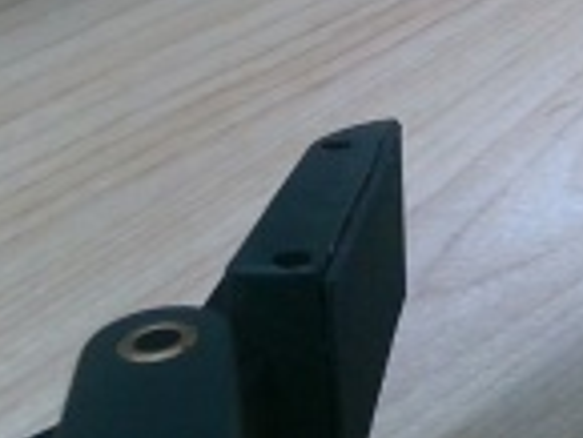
<question>Looking at this photo, is the point at [30, 6] farther from the camera than the point at [122, 391]?
[A] No [B] Yes</question>
<answer>[B]</answer>
<question>Looking at this photo, is the point at [351, 210] farther from the camera than the point at [492, 118]?
[A] No [B] Yes</question>
<answer>[A]</answer>
<question>How far do you reckon the point at [122, 391] is from the point at [351, 210]?
[A] 26 mm [B] 12 mm [C] 5 mm</question>
<answer>[A]</answer>
<question>What is the depth value of the point at [520, 146]?
[A] 341 mm [B] 96 mm [C] 146 mm [D] 223 mm</question>
<answer>[C]</answer>
<question>If I'm looking through this camera, how far away is the point at [564, 235]?
[A] 135 mm [B] 242 mm</question>
<answer>[A]</answer>
<question>What is the distance between the point at [492, 118] and the point at [564, 235], measured point to point?
[A] 53 mm [B] 27 mm</question>
<answer>[B]</answer>
<question>what depth is the point at [74, 351] at
[A] 143 mm [B] 539 mm [C] 278 mm [D] 74 mm</question>
<answer>[A]</answer>
